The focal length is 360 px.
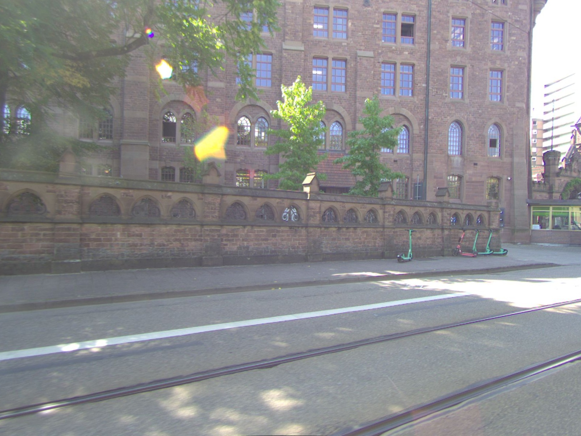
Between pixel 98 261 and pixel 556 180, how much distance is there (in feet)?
124

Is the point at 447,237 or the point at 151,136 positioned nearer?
the point at 447,237

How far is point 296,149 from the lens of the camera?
1355cm

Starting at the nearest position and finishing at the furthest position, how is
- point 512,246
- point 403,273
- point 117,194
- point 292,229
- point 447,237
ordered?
point 117,194 < point 403,273 < point 292,229 < point 447,237 < point 512,246

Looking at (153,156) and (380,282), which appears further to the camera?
(153,156)

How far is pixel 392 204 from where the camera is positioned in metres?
14.0

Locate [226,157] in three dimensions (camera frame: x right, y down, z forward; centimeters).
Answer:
(-432, -387, 2392)

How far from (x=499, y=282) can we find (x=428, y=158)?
1769 cm

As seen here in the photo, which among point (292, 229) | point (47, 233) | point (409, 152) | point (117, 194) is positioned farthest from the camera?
point (409, 152)

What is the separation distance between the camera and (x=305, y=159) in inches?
534

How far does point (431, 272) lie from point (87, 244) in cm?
975

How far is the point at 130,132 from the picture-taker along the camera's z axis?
22.9 meters

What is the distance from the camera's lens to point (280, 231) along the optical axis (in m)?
11.4

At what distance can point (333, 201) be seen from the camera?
1254 centimetres

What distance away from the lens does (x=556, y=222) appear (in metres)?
28.6

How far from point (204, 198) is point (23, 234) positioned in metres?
4.22

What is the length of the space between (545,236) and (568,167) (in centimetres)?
1191

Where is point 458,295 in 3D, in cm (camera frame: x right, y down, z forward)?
(352, 155, 752)

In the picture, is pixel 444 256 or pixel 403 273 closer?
pixel 403 273

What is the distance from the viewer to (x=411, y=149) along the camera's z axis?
2571 centimetres

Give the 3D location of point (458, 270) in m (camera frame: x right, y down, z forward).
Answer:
(5.59, 1.68, 12.00)

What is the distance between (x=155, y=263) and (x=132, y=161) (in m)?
15.6

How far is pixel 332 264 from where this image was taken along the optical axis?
11079 mm
